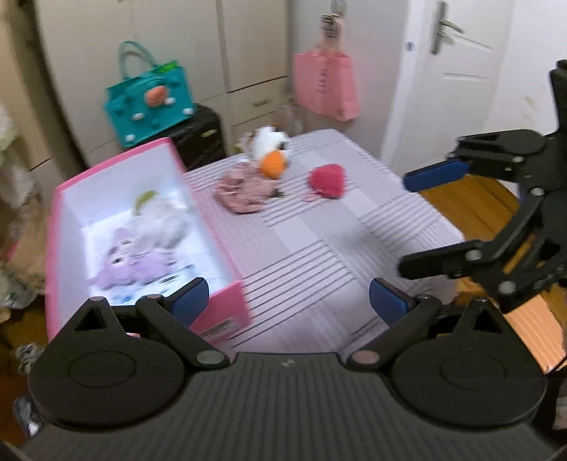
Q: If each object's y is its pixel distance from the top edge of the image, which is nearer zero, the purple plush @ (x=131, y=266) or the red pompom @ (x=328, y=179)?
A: the red pompom
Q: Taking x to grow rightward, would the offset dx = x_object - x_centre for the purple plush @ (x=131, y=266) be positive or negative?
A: negative
